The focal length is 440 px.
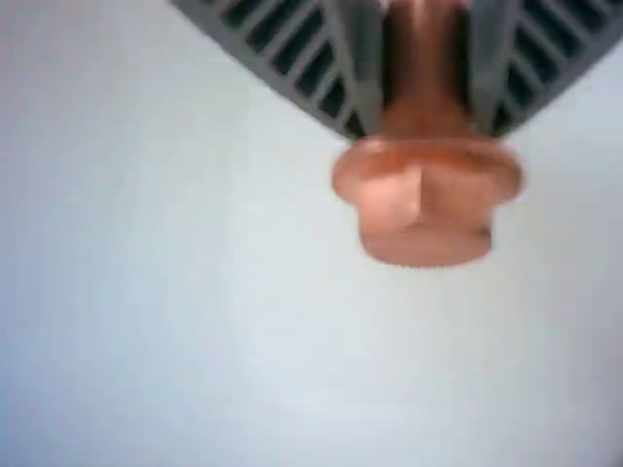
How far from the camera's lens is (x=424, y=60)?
2.94 inches

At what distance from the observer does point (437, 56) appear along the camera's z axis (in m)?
0.07
